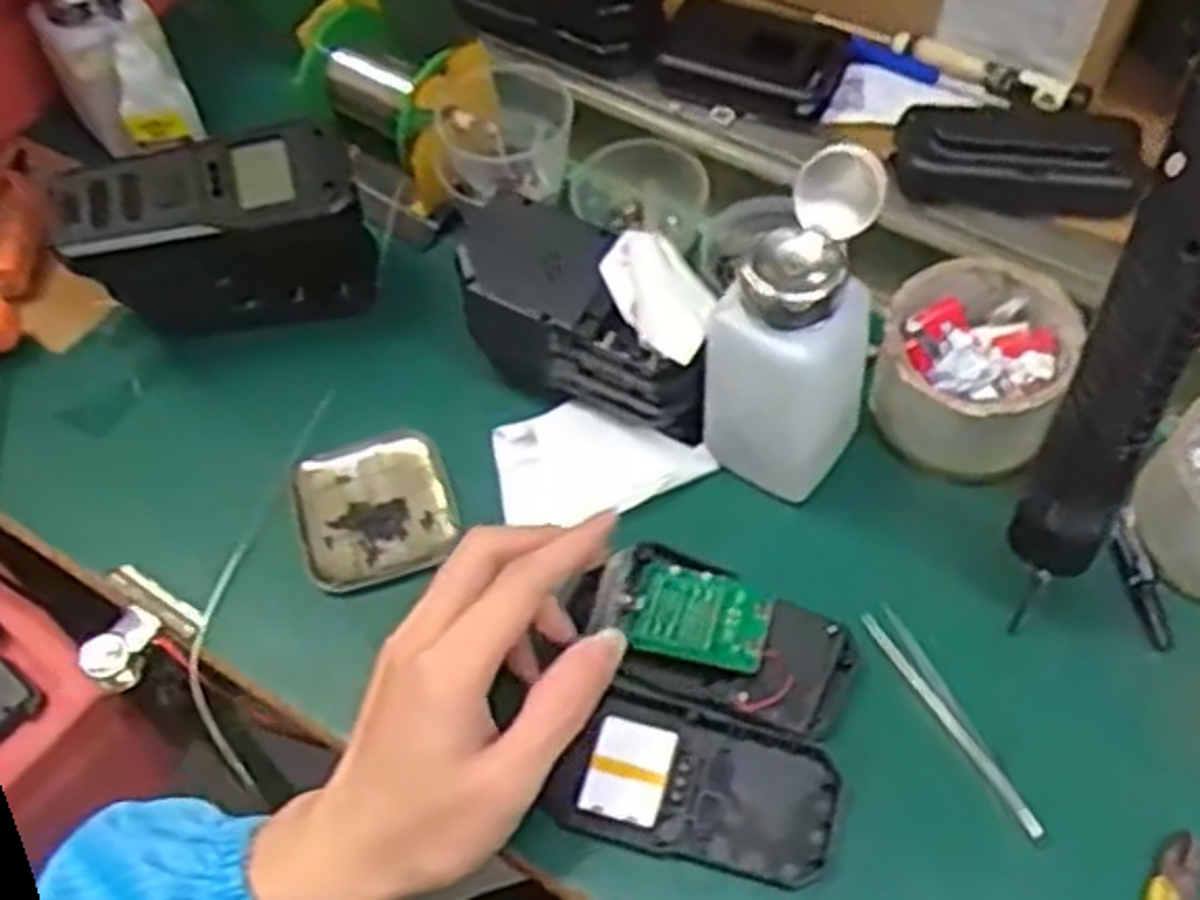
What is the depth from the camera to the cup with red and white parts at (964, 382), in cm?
55.0
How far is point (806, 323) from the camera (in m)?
0.474
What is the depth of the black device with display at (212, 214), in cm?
58.6
